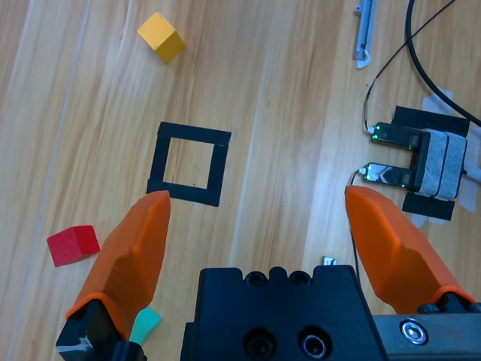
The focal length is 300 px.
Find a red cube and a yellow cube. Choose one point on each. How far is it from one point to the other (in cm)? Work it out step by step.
Red cube: pixel (72, 245), depth: about 37.3 cm
Yellow cube: pixel (161, 36), depth: about 38.4 cm
Difference in the image plane: about 29.3 cm
Depth difference = 38.4 - 37.3 = 1.1 cm
Straight-line distance = sqrt(difference in the image plane^2 + depth difference^2) = sqrt(29.3^2 + 1.1^2) = 29.3 cm
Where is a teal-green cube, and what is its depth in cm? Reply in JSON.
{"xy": [143, 326], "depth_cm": 36.4}
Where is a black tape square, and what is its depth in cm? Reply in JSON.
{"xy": [189, 165], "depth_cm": 40.3}
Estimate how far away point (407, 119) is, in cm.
37.0
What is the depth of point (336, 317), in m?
0.067
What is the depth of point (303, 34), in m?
0.400
